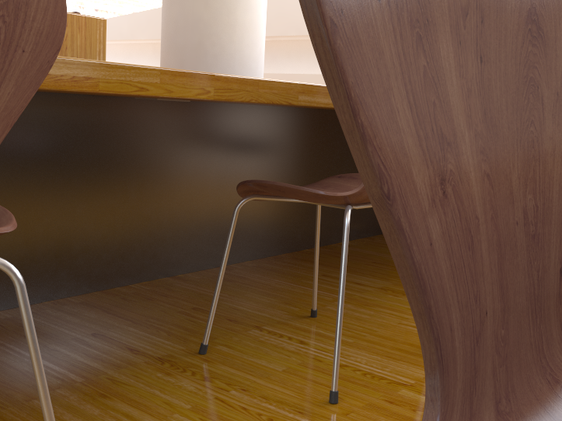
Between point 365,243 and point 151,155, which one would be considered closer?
point 151,155

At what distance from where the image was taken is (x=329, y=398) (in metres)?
1.34

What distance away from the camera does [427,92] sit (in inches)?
12.6

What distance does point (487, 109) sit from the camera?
39 centimetres

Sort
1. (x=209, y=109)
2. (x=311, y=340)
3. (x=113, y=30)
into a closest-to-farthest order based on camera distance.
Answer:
(x=311, y=340), (x=209, y=109), (x=113, y=30)

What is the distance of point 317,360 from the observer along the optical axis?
5.03 ft

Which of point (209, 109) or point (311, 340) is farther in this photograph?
point (209, 109)

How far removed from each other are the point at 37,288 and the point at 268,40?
3.65m

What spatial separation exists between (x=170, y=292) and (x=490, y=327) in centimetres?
172

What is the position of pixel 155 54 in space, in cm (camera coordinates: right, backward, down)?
(-108, -599, -135)

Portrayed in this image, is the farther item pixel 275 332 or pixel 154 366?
pixel 275 332

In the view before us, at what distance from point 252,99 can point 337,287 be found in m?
0.99

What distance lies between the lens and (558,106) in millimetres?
460

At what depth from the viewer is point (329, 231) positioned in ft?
9.35

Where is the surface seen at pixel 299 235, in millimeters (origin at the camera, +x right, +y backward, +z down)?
(73, -2694, 99)

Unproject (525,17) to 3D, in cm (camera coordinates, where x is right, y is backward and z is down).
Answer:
(15, -43, -12)

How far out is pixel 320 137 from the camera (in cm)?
271

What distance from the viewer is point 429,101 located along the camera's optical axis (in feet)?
1.06

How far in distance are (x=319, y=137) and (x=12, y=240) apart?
130 centimetres

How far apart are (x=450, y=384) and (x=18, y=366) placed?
128 cm

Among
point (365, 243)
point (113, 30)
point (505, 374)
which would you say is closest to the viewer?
point (505, 374)

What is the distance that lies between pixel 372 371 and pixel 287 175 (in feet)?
3.99

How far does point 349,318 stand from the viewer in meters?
1.85
